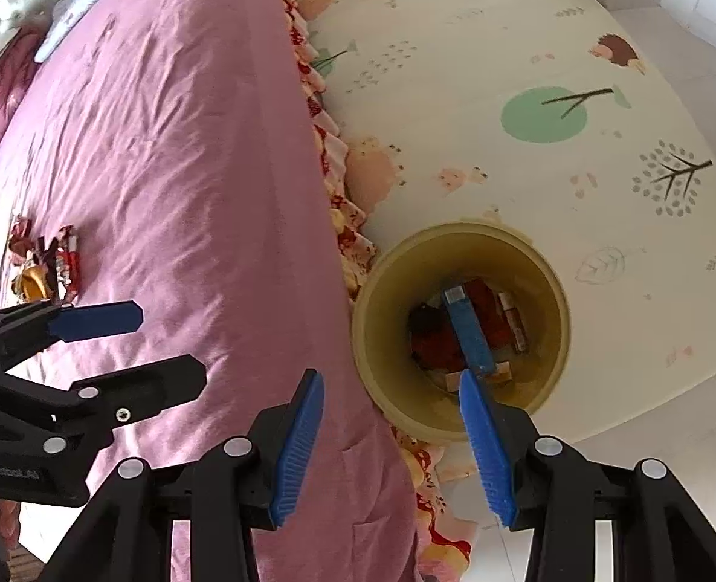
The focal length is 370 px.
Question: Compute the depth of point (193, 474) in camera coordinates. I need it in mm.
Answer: Somewhere near 70 mm.

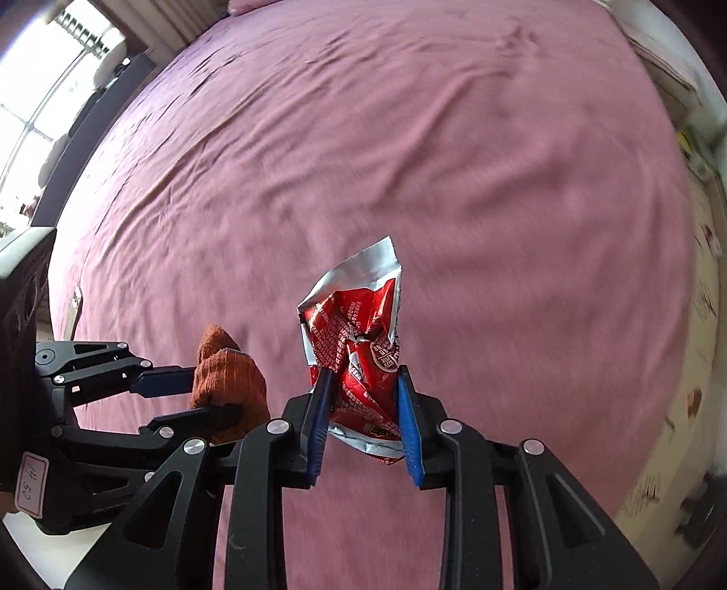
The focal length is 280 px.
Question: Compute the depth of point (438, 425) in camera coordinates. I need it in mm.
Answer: Somewhere near 78 mm.

